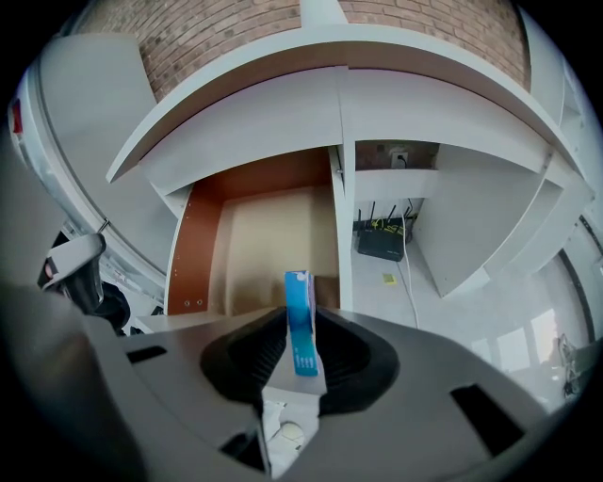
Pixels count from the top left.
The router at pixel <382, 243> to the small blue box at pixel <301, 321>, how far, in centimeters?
About 76.4 cm.
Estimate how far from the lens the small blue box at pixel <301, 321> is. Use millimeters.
Maybe 100 mm.
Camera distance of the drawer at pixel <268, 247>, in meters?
Its depth is about 0.274 m.
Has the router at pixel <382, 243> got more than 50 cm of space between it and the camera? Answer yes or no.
Yes.
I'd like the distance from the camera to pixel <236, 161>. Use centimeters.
I'd say 14.9 cm.
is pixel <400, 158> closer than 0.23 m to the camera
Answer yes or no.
No.
